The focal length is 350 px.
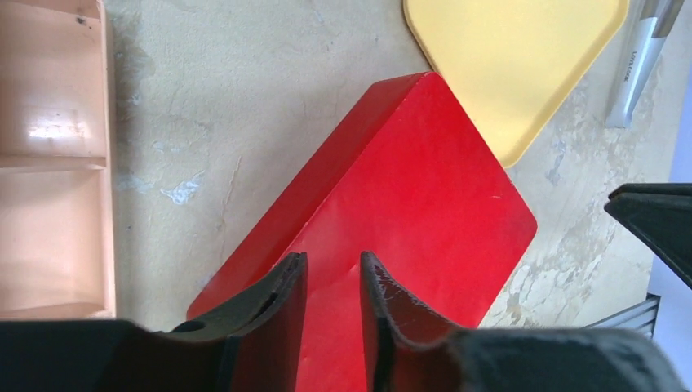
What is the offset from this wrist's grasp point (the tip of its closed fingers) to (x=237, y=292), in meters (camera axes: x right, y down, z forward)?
(-0.059, 0.030, 0.057)

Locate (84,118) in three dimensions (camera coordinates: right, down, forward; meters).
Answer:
(-0.155, -0.047, 0.201)

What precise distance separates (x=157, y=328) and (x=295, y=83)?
0.656ft

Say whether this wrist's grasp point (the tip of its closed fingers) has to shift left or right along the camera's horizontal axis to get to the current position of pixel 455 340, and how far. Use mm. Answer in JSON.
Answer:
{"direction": "right", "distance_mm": 17}

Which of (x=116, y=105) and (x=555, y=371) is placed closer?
(x=555, y=371)

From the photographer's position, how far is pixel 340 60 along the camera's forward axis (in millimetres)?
275

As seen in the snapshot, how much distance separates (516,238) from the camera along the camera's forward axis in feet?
1.040

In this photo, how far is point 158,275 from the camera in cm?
23.7

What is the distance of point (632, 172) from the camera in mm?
546

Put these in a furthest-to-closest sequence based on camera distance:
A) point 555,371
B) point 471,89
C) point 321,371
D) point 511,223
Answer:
point 471,89 > point 511,223 > point 321,371 > point 555,371

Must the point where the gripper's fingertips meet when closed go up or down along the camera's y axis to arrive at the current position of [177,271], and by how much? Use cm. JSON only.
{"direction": "down", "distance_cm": 2.5}

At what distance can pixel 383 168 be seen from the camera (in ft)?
0.765

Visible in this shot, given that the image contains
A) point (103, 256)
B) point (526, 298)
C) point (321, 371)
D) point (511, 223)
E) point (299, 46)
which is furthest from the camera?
point (526, 298)

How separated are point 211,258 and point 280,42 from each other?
0.534 ft

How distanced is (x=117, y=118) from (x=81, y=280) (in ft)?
0.317

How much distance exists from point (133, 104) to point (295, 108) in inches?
4.16

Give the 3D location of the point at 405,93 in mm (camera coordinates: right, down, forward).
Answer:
(36, -71, 236)

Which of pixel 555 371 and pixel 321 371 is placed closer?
pixel 555 371

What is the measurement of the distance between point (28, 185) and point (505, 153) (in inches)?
15.64

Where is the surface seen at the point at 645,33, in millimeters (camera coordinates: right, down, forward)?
(388, -218, 457)

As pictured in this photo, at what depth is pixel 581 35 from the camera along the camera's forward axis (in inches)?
16.46

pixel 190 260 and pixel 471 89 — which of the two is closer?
pixel 190 260

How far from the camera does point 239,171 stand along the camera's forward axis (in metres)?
0.252

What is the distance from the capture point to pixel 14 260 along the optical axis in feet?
0.589

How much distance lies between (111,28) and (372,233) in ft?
0.649

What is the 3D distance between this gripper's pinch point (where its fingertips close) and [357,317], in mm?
111

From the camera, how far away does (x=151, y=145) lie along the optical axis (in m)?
0.222
